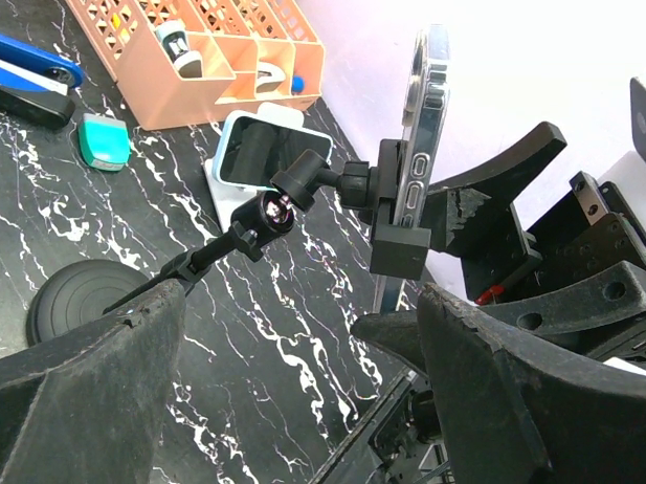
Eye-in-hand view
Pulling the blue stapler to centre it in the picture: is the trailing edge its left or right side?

Left.

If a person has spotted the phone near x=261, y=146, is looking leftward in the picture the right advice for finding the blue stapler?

Yes.

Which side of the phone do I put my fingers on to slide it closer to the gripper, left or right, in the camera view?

Left.

